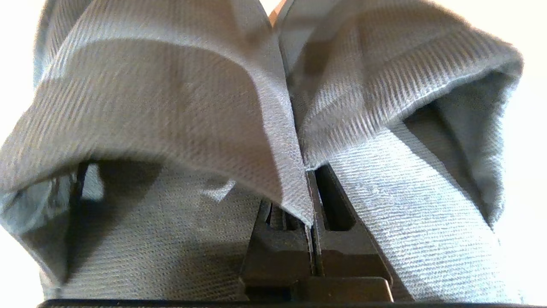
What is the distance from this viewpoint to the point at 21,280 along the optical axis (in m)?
0.196

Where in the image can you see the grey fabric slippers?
(171, 107)
